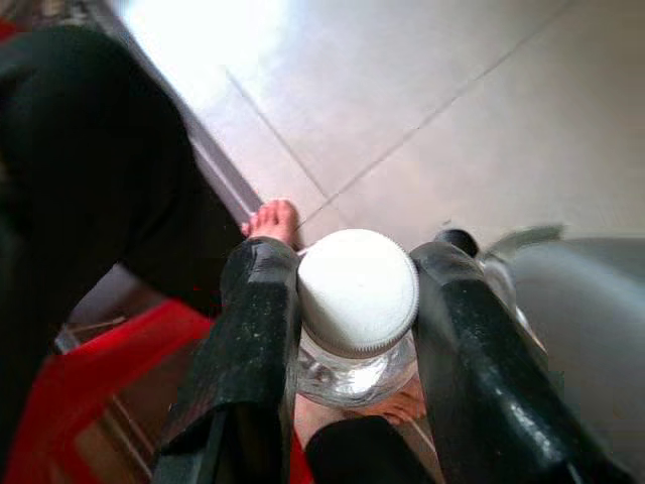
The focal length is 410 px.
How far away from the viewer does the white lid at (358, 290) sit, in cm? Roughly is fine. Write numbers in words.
nine centimetres
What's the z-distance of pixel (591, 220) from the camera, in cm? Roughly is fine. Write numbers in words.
fifty-nine centimetres
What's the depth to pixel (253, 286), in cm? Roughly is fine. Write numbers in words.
seven centimetres
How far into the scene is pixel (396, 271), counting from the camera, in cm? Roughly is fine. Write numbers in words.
nine centimetres
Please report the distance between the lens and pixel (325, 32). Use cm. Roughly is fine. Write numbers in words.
sixty-six centimetres
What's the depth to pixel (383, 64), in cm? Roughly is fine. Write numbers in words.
sixty-four centimetres
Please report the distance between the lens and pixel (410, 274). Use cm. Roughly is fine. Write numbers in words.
nine centimetres
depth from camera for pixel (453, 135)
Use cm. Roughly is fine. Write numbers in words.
sixty-three centimetres
